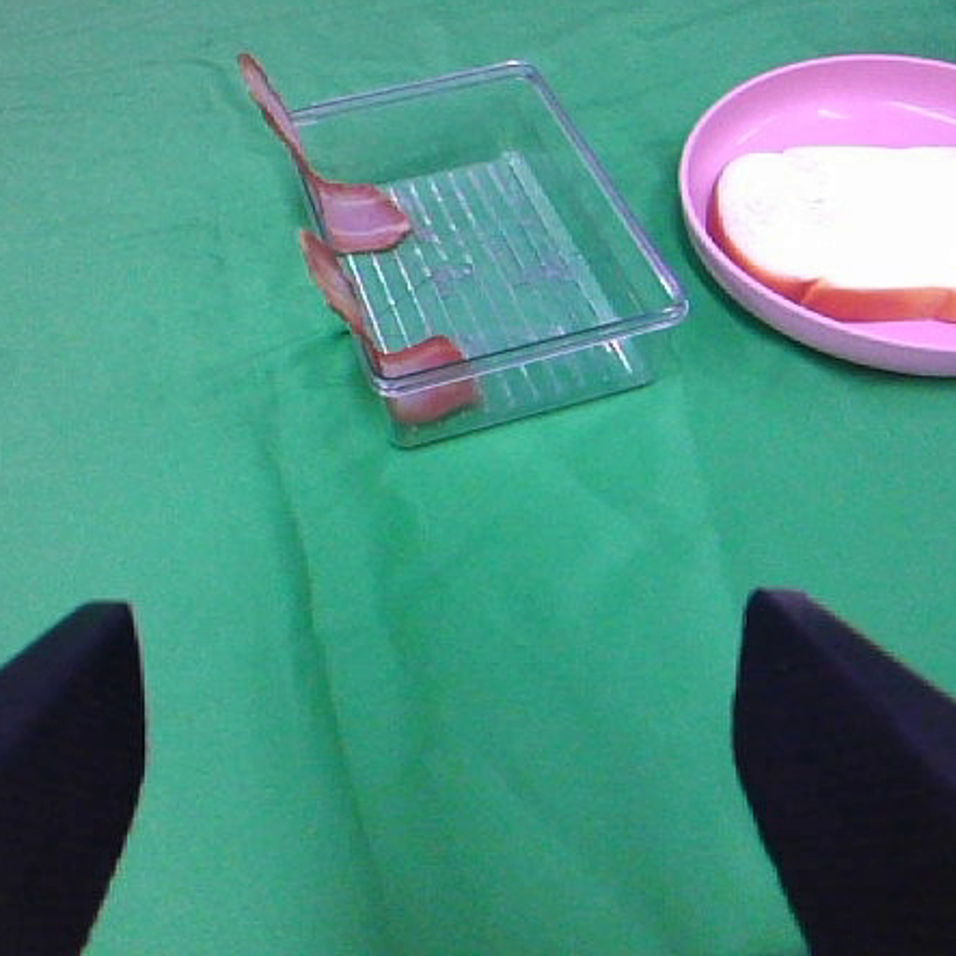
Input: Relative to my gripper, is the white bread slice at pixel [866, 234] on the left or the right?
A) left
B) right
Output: B)
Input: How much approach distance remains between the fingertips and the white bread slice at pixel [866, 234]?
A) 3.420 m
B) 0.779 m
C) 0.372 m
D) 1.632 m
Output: C)
